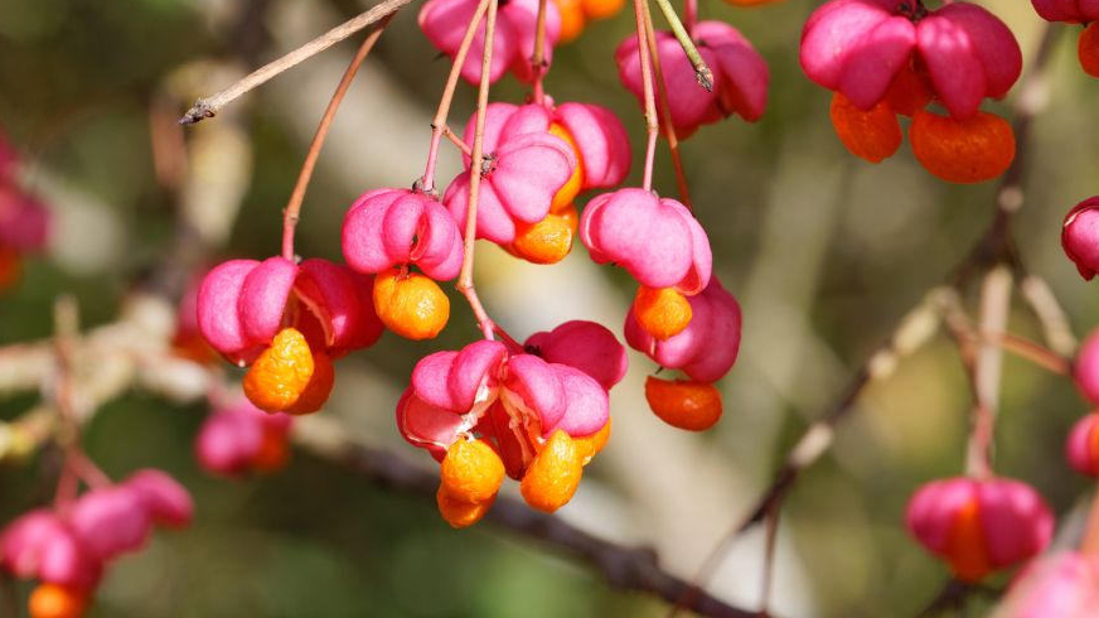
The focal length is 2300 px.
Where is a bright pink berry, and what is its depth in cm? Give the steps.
Pixel: (909, 47)
Endpoints: (803, 40), (1021, 62)
Size in pixels = sqrt((1021 - 803)^2 + (62 - 40)^2) = 219 px
Actual size: about 1.4 cm
Distance = focal length * actual size / size in pixels = 2300 * 1.4 / 219 = 14.7 cm
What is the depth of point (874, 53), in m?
0.150
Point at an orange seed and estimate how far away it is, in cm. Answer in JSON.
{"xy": [962, 146], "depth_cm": 15.2}
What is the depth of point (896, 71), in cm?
15.0
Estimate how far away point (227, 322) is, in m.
0.150
